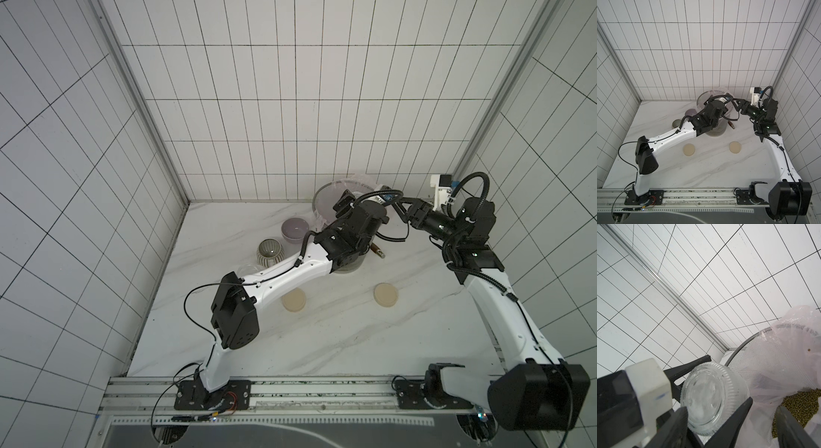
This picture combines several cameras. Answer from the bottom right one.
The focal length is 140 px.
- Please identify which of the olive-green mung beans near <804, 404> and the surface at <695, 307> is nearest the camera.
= olive-green mung beans near <804, 404>
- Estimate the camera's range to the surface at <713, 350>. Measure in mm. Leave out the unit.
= 1003
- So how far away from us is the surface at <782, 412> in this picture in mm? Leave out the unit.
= 83
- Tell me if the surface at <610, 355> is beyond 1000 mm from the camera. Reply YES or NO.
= NO
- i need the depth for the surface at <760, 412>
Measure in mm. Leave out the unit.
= 340
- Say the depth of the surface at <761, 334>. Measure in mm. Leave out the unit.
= 311
